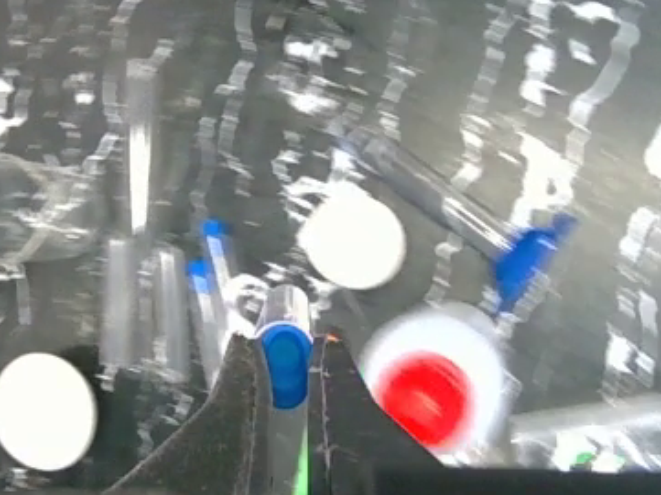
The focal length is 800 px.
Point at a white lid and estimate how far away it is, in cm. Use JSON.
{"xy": [44, 396], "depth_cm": 44.9}
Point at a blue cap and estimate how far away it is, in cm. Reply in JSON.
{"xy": [535, 246], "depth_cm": 36.2}
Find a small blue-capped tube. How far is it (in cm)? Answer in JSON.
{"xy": [281, 356], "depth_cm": 13.0}
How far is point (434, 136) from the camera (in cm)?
41.5
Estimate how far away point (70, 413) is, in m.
0.444
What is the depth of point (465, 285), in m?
0.412
